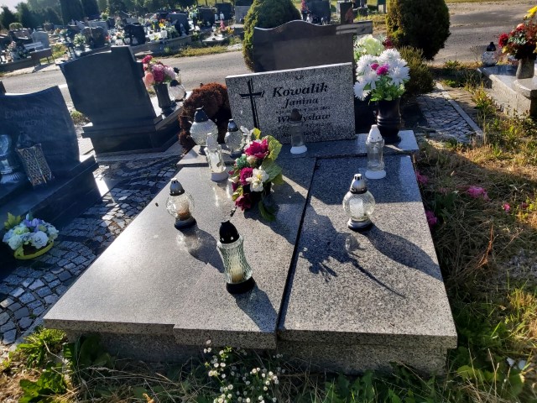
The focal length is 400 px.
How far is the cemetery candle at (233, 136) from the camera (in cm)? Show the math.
Endpoints: (231, 118), (235, 158)
Actual size: about 28.4 cm
Size in the image = sqrt((235 - 231)^2 + (158 - 118)^2) = 40 px
Distance from the camera = focal length * actual size / size in the image = 400 * 28.4 / 40 = 284.0 cm
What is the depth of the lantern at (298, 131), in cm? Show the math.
Endpoints: (297, 108), (298, 154)
Actual size: about 31.2 cm
Size in the image = sqrt((298 - 297)^2 + (154 - 108)^2) = 46 px
Distance from the camera = focal length * actual size / size in the image = 400 * 31.2 / 46 = 271.3 cm
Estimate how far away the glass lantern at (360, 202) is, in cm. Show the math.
Endpoints: (354, 174), (367, 228)
Actual size: about 25.0 cm
Size in the image = sqrt((367 - 354)^2 + (228 - 174)^2) = 56 px
Distance from the camera = focal length * actual size / size in the image = 400 * 25.0 / 56 = 178.6 cm
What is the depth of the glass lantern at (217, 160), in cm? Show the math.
Endpoints: (209, 133), (220, 181)
Actual size: about 32.3 cm
Size in the image = sqrt((220 - 209)^2 + (181 - 133)^2) = 49 px
Distance from the camera = focal length * actual size / size in the image = 400 * 32.3 / 49 = 263.7 cm
